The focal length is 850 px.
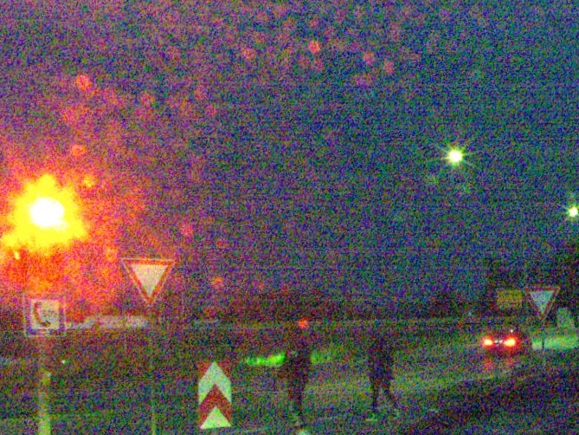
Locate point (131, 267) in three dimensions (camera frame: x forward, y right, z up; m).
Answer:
(14.33, -2.42, -0.81)

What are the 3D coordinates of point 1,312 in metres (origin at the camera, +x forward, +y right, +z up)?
(12.62, -3.82, -1.31)

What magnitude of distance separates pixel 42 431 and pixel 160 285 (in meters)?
4.86

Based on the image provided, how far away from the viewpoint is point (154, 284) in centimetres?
1446

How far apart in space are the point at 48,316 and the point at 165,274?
2.23 metres

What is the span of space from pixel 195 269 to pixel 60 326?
7.94 ft

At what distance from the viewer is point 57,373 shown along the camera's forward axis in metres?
36.4

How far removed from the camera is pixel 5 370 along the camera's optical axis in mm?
36889

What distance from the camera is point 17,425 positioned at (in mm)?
18918

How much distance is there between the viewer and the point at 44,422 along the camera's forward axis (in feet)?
63.8

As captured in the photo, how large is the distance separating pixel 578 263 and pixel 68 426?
41211mm

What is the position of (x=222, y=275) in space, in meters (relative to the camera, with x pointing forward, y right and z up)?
(14.41, -1.02, -0.93)

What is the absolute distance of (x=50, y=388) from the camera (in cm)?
3431

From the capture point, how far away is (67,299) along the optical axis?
1310cm

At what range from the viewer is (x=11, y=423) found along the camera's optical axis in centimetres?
1932

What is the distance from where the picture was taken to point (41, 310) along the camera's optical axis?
12.8 metres
